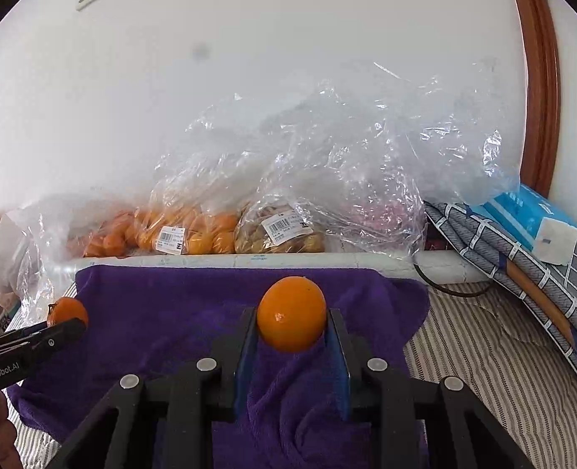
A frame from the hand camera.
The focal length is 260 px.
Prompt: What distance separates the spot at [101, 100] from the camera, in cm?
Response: 31.6 cm

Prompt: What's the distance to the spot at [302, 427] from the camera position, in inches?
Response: 5.3 in

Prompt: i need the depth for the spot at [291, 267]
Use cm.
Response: 24.1 cm

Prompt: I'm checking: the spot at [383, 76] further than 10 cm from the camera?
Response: yes

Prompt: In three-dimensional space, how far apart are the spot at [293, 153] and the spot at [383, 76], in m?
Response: 0.151 m

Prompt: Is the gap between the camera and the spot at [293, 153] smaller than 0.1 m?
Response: no

